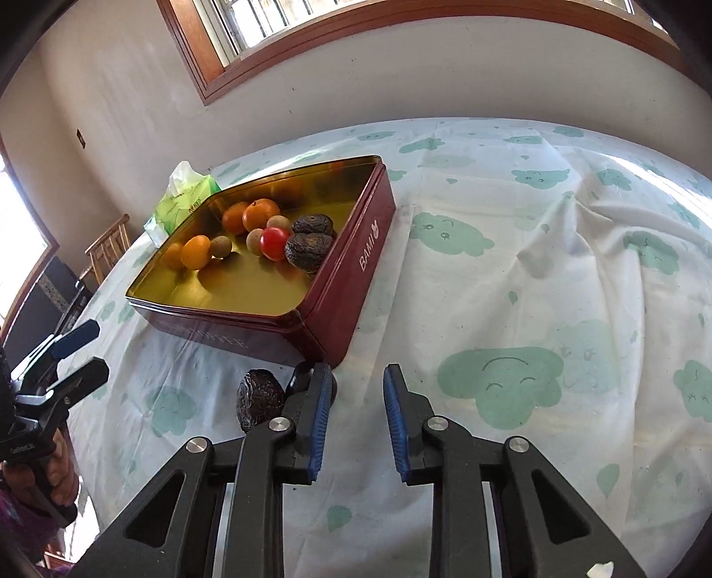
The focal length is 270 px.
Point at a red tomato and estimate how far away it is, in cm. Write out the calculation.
Location: (273, 239)
Edges: (269, 259), (277, 227)
Apparent size = √((277 - 269)² + (259 - 227)²) = 33 px
Actual size ≈ 2.7 cm
Distance from the camera = focal length × actual size / apparent size = 270 × 2.7 / 33 = 22.1 cm
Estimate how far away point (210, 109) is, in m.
0.665
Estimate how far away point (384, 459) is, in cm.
11.1
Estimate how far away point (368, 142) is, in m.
0.392
